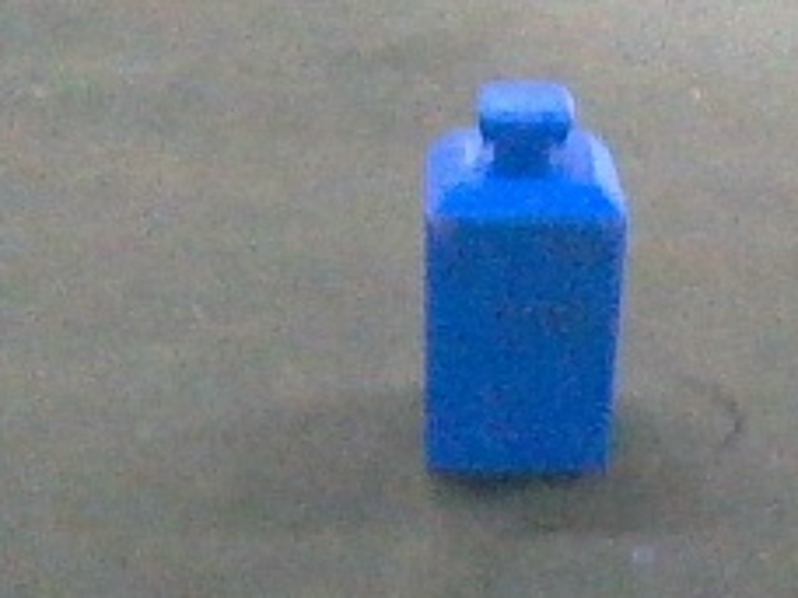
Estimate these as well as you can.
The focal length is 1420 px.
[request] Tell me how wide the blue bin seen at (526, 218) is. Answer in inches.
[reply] Measured across, the blue bin seen at (526, 218) comes to 1.8 inches.
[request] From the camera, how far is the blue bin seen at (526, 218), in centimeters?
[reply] The distance from the camera to the blue bin seen at (526, 218) is 32.2 centimeters.
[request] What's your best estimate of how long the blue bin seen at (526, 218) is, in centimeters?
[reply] The longest side of the blue bin seen at (526, 218) is approximately 9.5 centimeters.
